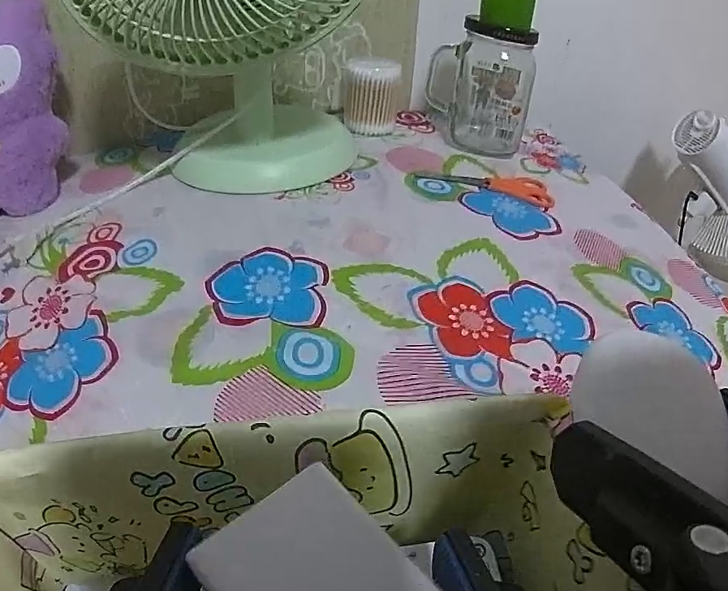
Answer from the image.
Input: Can you measure pixel (656,380) to pixel (237,32)?
Options: 30 centimetres | 18 centimetres | 10 centimetres | 6 centimetres
Output: 30 centimetres
Input: Let me know the depth of pixel (457,289).
Options: 19 centimetres | 32 centimetres
Output: 32 centimetres
Input: What's the camera's distance to pixel (221,290)?
Options: 30 centimetres | 54 centimetres
Output: 30 centimetres
Input: Along the viewing direction, how far away is pixel (656,380)?
Options: 11 centimetres | 7 centimetres
Output: 11 centimetres
